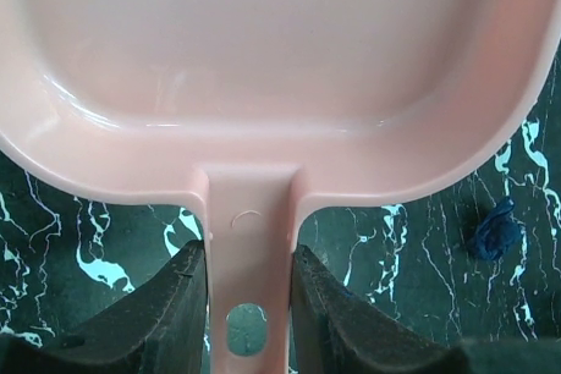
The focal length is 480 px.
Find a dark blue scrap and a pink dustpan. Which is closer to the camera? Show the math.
Dark blue scrap: at (499, 232), depth ≈ 39.5 cm
Pink dustpan: at (257, 62), depth ≈ 13.2 cm
Compare the depths: 13.2 < 39.5
Answer: pink dustpan
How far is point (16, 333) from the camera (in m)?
0.280
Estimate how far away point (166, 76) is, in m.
0.134
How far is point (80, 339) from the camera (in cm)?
7.3
